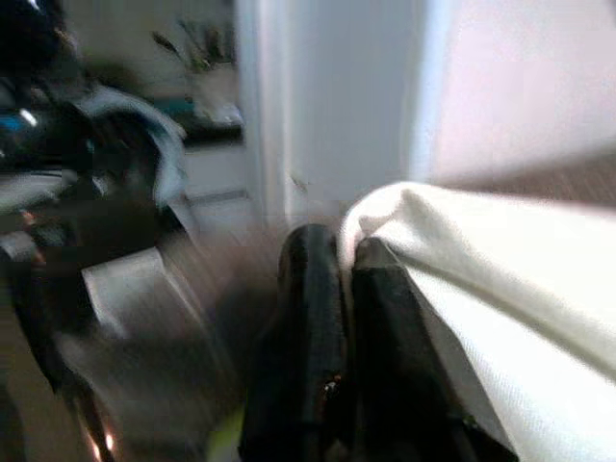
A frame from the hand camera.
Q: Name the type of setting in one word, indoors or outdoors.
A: Indoors
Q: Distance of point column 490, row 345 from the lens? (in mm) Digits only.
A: 78
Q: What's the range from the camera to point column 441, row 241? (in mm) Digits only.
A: 90
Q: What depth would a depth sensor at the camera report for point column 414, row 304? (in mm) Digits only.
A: 67
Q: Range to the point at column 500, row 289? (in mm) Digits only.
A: 84
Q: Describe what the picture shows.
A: A black gripper pinches a piece of white fabric in a blurry room, with dark equipment on the left and pale walls behind.
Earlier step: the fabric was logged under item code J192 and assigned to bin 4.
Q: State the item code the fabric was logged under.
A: J192
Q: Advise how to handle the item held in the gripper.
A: Keep a firm, gentle pinch.
